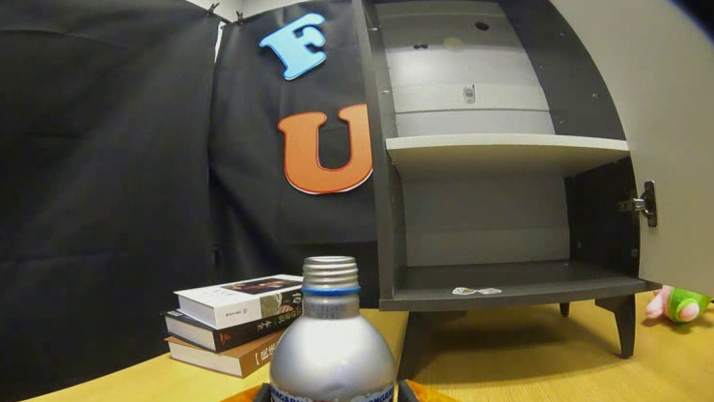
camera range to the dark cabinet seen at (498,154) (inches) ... 14.1
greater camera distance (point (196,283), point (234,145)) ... point (234,145)
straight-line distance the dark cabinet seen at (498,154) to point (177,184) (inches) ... 32.0
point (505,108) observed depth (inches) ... 22.8
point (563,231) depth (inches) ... 20.3
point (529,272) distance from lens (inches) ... 16.5
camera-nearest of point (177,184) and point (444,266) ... point (444,266)
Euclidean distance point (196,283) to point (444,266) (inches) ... 26.9
